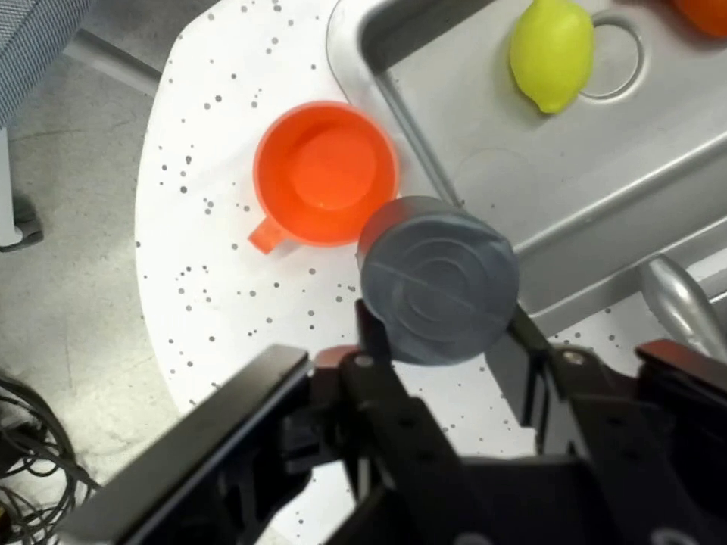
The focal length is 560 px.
Operator: Which half of the photo would you search to find the yellow lemon located at (551,54), right or left?
1: right
2: left
Robot: 1
Operator: If the gripper drifted off the orange mug located at (328,173) and ended up over the yellow lemon located at (551,54), which way did it drift, right or left?
1: right
2: left
Robot: 1
Operator: In the camera image, is it false that the grey cylinder located at (440,283) isn't on the orange mug located at (328,173)'s right?
1: no
2: yes
Robot: 2
Operator: If this photo were rotated 180 degrees, which would then sit nearer the top edge, the grey cylinder located at (440,283) or the orange mug located at (328,173)?
1: the orange mug
2: the grey cylinder
Robot: 2
Operator: In top-left-origin pixel coordinates, is the y of the orange mug located at (328,173) minus the y of the grey cylinder located at (440,283) negative or positive?
1: negative
2: positive
Robot: 1
Operator: A rope from the camera is just long enough to reach the grey cylinder located at (440,283). Would it reach the yellow lemon located at (551,54) too?
1: no
2: yes
Robot: 1
